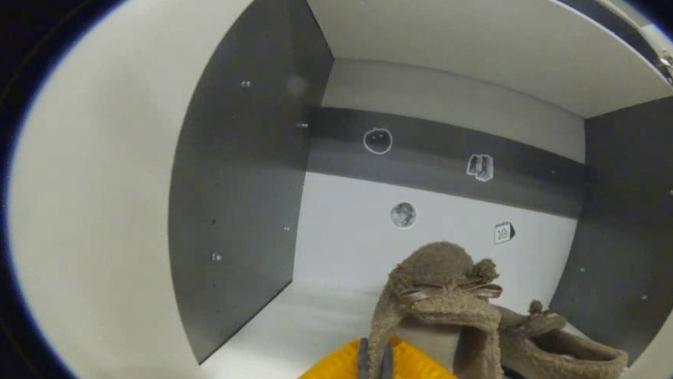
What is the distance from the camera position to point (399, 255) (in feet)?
1.139

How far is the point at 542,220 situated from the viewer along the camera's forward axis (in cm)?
30.8

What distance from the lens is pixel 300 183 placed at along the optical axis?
14.08 inches

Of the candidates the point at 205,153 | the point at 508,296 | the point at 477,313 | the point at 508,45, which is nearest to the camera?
the point at 477,313

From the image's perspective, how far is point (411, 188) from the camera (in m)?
0.343

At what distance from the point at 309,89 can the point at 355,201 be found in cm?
19.0

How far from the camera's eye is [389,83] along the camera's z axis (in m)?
0.346

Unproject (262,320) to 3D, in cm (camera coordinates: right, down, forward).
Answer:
(-9.9, 18.2, 26.0)

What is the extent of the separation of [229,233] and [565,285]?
0.546m

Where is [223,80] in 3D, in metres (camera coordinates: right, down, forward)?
(-0.085, -0.092, 0.153)

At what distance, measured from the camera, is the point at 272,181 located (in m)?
0.270

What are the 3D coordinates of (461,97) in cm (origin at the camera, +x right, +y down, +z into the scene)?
(18.9, -17.0, 32.8)

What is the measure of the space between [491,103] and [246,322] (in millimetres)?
494

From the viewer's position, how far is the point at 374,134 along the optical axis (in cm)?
34.8

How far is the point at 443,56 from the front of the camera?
297mm

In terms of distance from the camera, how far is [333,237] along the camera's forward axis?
0.362m

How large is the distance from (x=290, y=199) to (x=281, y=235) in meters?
0.057

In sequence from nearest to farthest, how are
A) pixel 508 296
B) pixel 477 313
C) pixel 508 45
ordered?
pixel 477 313, pixel 508 45, pixel 508 296

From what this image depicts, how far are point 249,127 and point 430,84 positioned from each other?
0.283m

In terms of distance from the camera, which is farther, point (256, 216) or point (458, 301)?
point (256, 216)

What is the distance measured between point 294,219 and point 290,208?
0.028 metres

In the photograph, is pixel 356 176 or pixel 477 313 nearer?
pixel 477 313

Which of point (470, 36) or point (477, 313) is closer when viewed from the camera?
point (477, 313)
